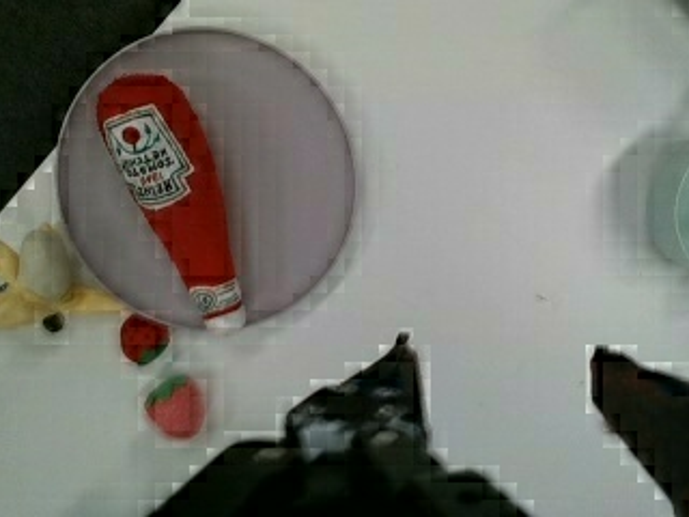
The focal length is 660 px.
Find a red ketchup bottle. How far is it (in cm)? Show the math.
Pixel: (153, 134)
Endpoints: (124, 76), (244, 317)
Apparent size = sqrt((244 - 124)^2 + (317 - 76)^2) = 269 px
Actual size ≈ 20.0 cm
Depth = focal length * actual size / apparent size = 660 * 20.0 / 269 = 49.1 cm
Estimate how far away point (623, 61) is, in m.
0.577
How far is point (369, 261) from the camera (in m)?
0.566
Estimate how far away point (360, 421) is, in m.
0.118
